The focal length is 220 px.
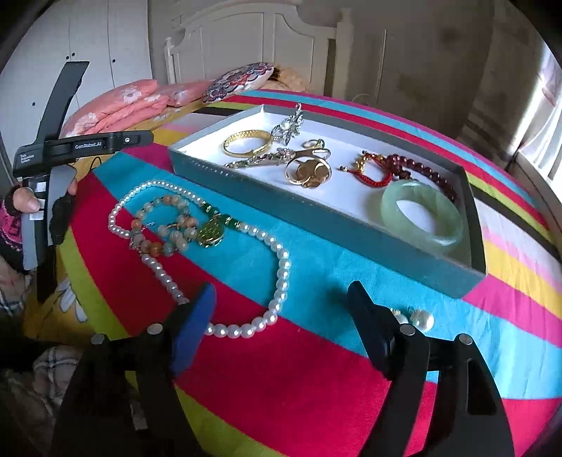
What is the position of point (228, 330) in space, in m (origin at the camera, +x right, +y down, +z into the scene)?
(-0.029, 0.053, 0.106)

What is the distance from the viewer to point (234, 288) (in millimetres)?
125

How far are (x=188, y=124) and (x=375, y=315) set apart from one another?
39.6cm

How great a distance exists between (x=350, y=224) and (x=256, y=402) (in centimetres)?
11.2

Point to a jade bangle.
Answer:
(420,213)

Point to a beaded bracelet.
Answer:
[164, 229]

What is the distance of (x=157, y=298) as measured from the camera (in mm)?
117

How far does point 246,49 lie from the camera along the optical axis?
0.956 m

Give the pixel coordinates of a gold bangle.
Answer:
(245,142)

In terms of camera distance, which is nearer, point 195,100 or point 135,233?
point 135,233

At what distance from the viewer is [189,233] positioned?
0.145m

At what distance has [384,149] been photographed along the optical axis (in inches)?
9.06

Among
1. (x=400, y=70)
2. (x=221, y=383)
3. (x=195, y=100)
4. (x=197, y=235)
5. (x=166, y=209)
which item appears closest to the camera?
(x=221, y=383)

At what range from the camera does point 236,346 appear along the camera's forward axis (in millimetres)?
102

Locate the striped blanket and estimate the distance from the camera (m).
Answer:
(316, 380), 0.090 m

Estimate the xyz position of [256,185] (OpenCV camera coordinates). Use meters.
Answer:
(-0.019, -0.034, 0.150)

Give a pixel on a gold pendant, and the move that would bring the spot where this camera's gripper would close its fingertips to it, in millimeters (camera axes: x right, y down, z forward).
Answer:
[210,232], offset (-53, -37, 20)

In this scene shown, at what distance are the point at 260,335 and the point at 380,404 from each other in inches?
3.01

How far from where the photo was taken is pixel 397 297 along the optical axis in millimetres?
119

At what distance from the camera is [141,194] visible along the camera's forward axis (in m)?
0.189

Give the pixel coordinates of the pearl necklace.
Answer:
(281, 277)

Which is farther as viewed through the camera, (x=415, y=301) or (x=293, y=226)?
(x=293, y=226)

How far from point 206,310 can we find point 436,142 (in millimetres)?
452
